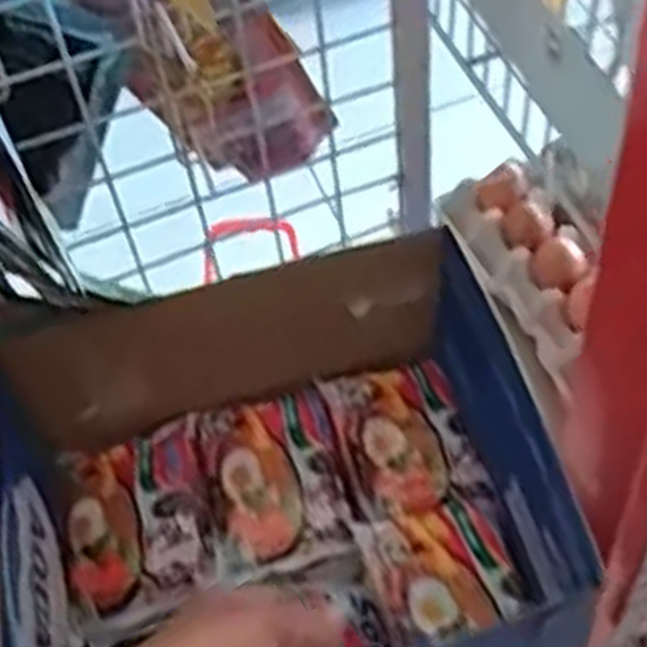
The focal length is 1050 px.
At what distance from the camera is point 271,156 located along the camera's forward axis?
28.79 inches

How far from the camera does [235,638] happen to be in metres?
0.473

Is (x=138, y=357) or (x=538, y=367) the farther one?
(x=538, y=367)

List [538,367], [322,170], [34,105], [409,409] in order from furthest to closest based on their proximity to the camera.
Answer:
1. [538,367]
2. [409,409]
3. [322,170]
4. [34,105]

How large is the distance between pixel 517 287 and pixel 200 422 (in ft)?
1.002

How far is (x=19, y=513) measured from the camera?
700mm

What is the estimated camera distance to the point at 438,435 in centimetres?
82.0

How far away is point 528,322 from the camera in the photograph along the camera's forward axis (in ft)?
3.042

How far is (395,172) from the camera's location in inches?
30.49

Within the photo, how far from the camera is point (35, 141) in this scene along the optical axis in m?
0.631

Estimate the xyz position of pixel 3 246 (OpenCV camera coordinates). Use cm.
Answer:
(-18.9, -4.6, 62.9)

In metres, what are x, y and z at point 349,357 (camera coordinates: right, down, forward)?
(0.020, 0.025, 0.818)

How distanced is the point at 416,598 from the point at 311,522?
0.104 metres

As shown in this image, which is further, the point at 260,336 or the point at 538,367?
the point at 538,367

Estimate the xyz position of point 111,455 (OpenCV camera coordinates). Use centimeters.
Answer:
(-16.2, 9.9, 83.7)

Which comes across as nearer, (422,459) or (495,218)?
(422,459)

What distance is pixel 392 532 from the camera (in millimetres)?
784

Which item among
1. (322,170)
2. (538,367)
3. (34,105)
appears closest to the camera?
(34,105)

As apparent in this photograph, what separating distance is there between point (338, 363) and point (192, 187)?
191mm

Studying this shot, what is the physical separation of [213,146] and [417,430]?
28.0 centimetres

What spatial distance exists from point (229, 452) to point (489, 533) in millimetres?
201

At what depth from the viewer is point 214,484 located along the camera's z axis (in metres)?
0.815

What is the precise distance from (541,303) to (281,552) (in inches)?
12.35
